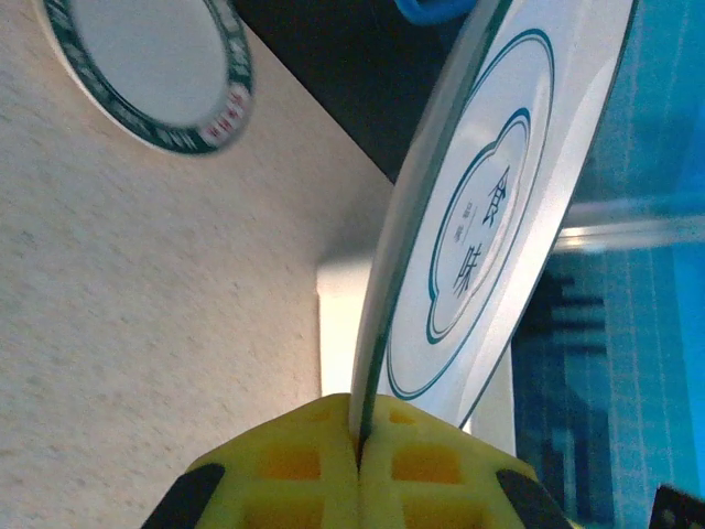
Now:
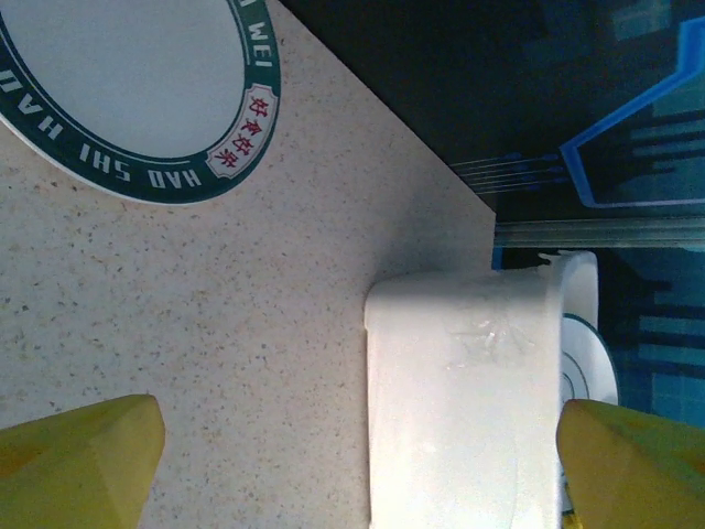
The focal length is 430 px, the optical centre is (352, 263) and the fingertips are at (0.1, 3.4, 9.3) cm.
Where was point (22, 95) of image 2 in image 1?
[85, 66]
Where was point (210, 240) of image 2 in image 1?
[198, 193]
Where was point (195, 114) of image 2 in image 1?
[192, 98]
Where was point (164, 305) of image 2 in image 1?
[163, 233]
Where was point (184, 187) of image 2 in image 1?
[184, 147]
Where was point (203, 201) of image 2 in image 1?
[195, 160]
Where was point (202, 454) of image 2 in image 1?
[187, 360]
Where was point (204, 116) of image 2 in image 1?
[198, 101]
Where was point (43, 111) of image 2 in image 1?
[96, 78]
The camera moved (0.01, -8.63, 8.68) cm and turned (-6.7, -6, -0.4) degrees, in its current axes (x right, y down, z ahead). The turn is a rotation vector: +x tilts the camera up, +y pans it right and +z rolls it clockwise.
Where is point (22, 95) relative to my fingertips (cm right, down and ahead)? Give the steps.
Same point in image 1: (85, 66)
Lens distortion: small
Corrected for the turn = (85, 66) rotated by (6.7, 6, 0.4) degrees = (131, 14)
Shift in x = 131 - 22 = 109 px
Pixels from centre = 131 - 352 = -221 px
Depth = (focal length * move right - pixels from centre * move ahead) / shift = (430 * 0.01 - (-221) * 8.68) / 109 = (4.3 - (-1918.28)) / 109 = 1922.58 / 109 = 17.6 cm
Right of the camera: about -13.7 cm
Down from the camera: about -7.0 cm
Offset = (right, down, depth) - fingertips = (-13.7, -7.0, 17.6) - (0.1, 3.4, 9.3) = (-13.8, -10.4, 8.3) cm
If I closed now, would that point be between the fingertips? no
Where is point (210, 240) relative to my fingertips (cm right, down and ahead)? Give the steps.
Same point in image 1: (198, 193)
Lens distortion: small
Corrected for the turn = (198, 193) rotated by (6.7, 6, 0.4) degrees = (245, 142)
Shift in y = 142 - 240 = -98 px
Pixels from centre = 142 - 263 = -121 px
Depth = (focal length * move down - pixels from centre * move ahead) / shift = (430 * (-8.63) - (-121) * 8.68) / (-98) = (-3710.9 - (-1050.28)) / (-98) = -2660.62 / (-98) = 27.1 cm
Right of the camera = (x - centre x) * depth / focal length = (210 - 352) * 27.1 / 430 = -8.9 cm
Down from the camera = (y - centre y) * depth / focal length = (240 - 263) * 27.1 / 430 = -1.4 cm
Offset = (right, down, depth) - fingertips = (-8.9, -1.4, 27.1) - (0.1, 3.4, 9.3) = (-9.0, -4.8, 17.8) cm
If I closed now, would that point be between the fingertips? no
